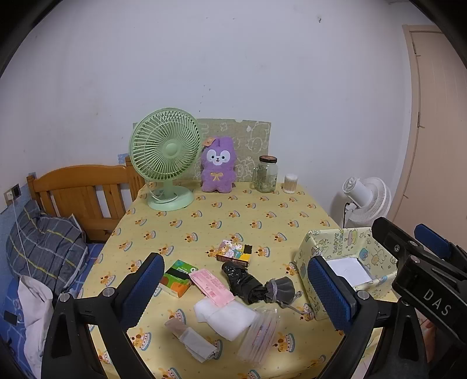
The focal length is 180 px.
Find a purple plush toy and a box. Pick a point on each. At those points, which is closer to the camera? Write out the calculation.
Purple plush toy: pixel (218, 157), depth: about 67.2 cm
Box: pixel (175, 282), depth: about 29.9 cm
Compare the depths: 29.9 < 67.2
Answer: box
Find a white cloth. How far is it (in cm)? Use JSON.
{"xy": [229, 320], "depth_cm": 24.1}
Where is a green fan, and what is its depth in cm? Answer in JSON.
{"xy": [166, 141], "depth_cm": 42.9}
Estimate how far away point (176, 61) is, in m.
0.53
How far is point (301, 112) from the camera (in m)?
0.70
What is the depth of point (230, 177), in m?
0.69
